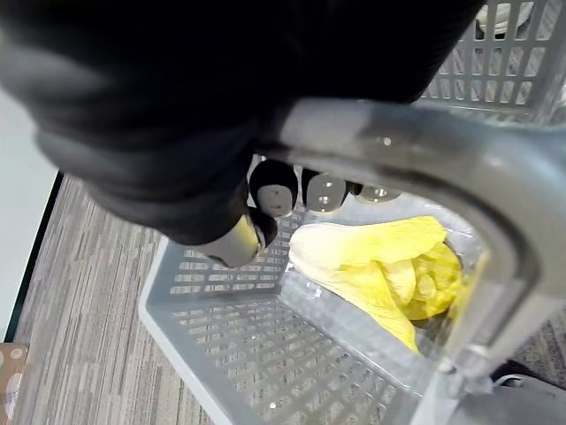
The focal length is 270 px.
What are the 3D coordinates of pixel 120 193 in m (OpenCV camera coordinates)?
(-0.036, -0.007, 0.062)

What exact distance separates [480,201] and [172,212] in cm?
6.6

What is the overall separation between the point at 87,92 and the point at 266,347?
10.91 inches

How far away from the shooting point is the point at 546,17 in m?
0.165

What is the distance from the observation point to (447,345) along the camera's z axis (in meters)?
0.101

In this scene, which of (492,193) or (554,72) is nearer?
(492,193)

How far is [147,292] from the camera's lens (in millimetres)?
271

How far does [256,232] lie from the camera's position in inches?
4.31

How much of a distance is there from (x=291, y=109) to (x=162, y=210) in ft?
0.133

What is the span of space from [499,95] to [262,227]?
228 millimetres

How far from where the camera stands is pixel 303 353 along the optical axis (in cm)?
28.3

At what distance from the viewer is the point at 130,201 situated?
6.5 cm

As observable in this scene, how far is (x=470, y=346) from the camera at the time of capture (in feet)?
0.267

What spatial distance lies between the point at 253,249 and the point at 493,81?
237mm

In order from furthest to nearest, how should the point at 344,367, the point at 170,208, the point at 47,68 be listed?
1. the point at 344,367
2. the point at 170,208
3. the point at 47,68

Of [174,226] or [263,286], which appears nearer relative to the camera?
[174,226]

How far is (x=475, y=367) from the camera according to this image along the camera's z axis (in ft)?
0.285

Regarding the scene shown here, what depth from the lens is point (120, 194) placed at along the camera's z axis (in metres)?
0.063

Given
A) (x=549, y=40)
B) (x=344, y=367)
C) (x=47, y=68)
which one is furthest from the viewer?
(x=344, y=367)

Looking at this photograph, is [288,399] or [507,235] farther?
[288,399]

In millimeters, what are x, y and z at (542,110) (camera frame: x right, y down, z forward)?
(200, -85, 196)

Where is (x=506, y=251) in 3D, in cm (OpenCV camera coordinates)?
(4.4, 0.5, 5.1)
